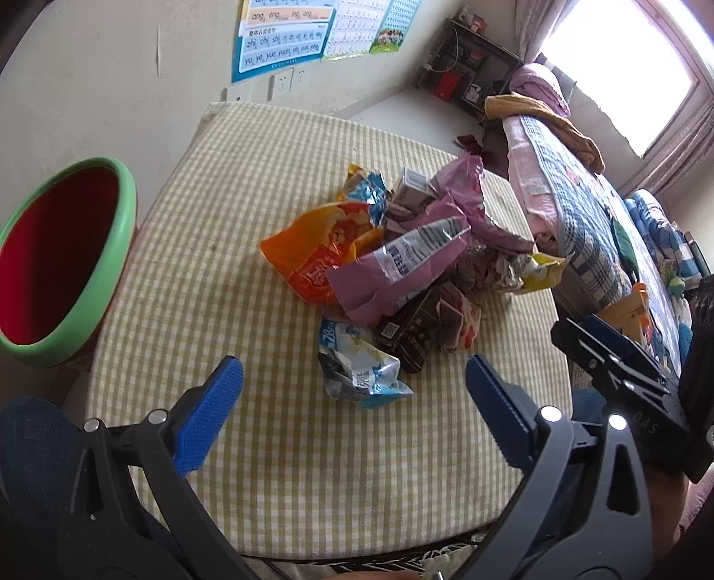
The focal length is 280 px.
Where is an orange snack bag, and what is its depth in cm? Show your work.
Location: (317, 259)
Edge pixels: (284, 281), (371, 223)
Size in pixels = sqrt((371 - 284)^2 + (281 - 223)^2) = 105 px
Physical size ≈ 8.8 cm
Distance = focal length * physical size / size in pixels = 280 * 8.8 / 105 = 23.5 cm
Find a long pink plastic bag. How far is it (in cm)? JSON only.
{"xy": [397, 272], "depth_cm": 19.1}
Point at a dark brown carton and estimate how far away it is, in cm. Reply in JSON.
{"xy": [415, 330], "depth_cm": 20.1}
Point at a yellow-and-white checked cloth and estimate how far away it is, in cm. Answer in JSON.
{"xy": [268, 469], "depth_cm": 15.8}
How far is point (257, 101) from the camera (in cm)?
60.8
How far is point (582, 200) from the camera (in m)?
0.552
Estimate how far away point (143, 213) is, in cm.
47.8
